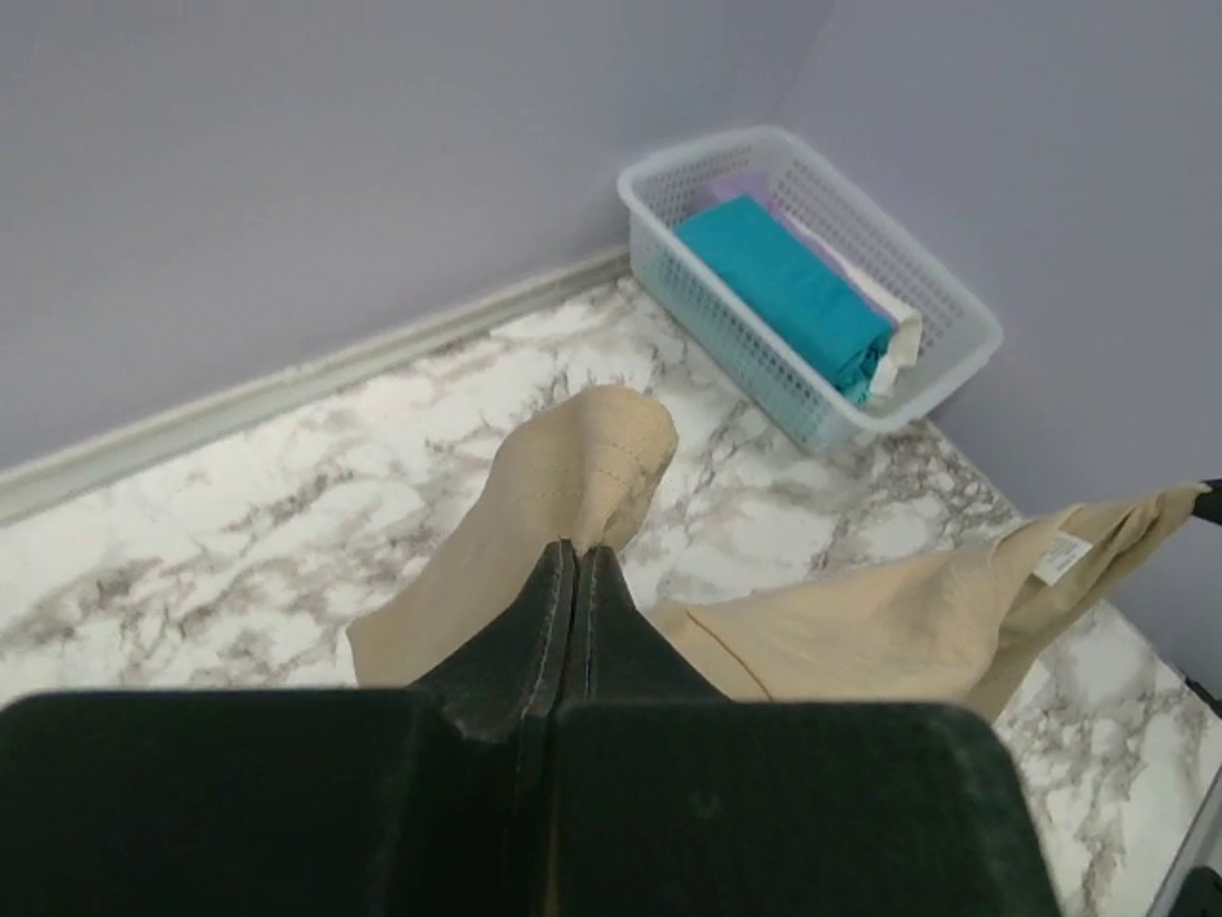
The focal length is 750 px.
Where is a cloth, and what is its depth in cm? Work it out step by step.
Position in the image: (808, 304)
Edges: (710, 210), (876, 368)
Size in the image = √((876 − 710)² + (368 − 210)²) = 229 px
Physical size ≈ 21.0 cm
Depth = focal length × physical size / size in the image = 750 × 21.0 / 229 = 68.8 cm
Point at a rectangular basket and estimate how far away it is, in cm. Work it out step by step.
Position in the image: (659, 186)
Edges: (667, 150), (927, 411)
Size in the image = √((927 − 667)² + (411 − 150)²) = 368 px
Physical size ≈ 35.1 cm
Depth = focal length × physical size / size in the image = 750 × 35.1 / 368 = 71.5 cm
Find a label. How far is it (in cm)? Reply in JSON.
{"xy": [1066, 549], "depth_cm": 36.0}
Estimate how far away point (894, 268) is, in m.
0.79
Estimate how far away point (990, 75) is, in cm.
65.7
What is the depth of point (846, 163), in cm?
79.1
